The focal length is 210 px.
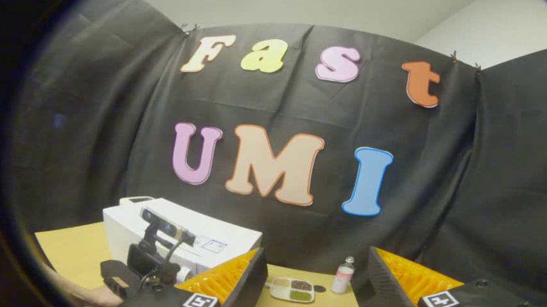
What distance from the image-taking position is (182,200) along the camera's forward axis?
0.89 m

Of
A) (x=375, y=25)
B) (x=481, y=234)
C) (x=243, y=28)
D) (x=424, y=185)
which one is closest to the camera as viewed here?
(x=481, y=234)

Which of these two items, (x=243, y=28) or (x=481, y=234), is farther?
(x=243, y=28)

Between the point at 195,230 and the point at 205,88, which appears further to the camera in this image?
the point at 205,88

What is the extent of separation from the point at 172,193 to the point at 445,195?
1256mm

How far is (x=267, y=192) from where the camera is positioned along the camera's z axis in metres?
0.82

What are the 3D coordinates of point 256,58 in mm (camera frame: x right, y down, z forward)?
(-110, -534, 925)

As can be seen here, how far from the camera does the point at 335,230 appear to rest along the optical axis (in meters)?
0.76

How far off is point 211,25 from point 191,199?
4.352 ft

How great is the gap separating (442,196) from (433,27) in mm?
2054

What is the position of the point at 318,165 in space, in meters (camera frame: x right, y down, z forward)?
(0.176, 0.053, 0.799)

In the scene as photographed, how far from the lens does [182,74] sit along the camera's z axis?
1029 mm

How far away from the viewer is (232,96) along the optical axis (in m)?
0.92

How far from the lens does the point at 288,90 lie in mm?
868

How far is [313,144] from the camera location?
0.81 meters

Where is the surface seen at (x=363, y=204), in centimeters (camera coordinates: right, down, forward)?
(35.4, 23.2, 74.1)

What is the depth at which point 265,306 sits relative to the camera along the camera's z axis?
0.48 m

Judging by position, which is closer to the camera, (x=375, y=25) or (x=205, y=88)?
(x=205, y=88)

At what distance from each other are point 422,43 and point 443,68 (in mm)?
1300

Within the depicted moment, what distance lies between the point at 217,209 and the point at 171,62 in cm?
104.4

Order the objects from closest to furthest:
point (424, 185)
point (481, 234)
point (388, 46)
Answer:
1. point (481, 234)
2. point (424, 185)
3. point (388, 46)

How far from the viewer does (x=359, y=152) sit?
2.514ft

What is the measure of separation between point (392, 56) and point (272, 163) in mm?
829
